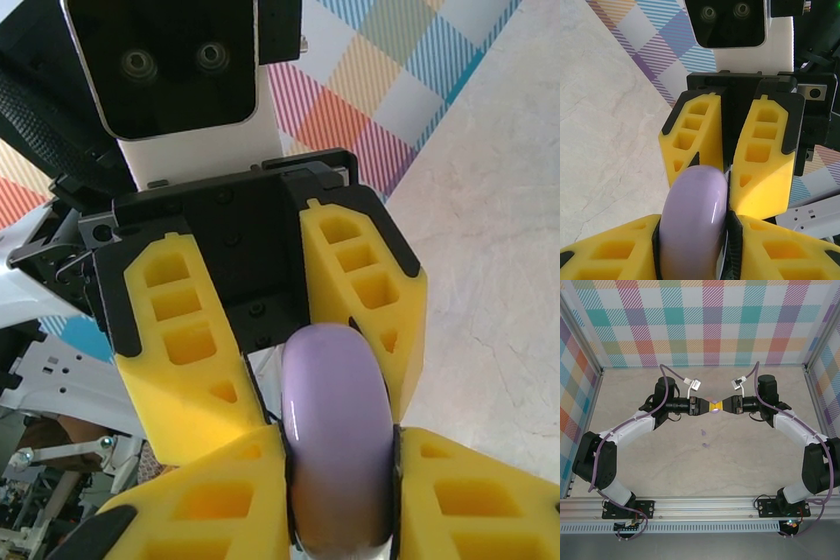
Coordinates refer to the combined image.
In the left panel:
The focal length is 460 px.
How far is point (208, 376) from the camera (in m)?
0.098
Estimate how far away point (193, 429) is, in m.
0.098
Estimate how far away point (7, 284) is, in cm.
27.0
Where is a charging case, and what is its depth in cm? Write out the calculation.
Location: (336, 421)
Opposite edges: (288, 444), (394, 432)
Size in the image = √((394 − 288)² + (444 − 432)²) = 107 px
Actual size ≈ 1.8 cm
Distance = focal length × actual size / size in the image = 460 × 1.8 / 107 = 7.7 cm
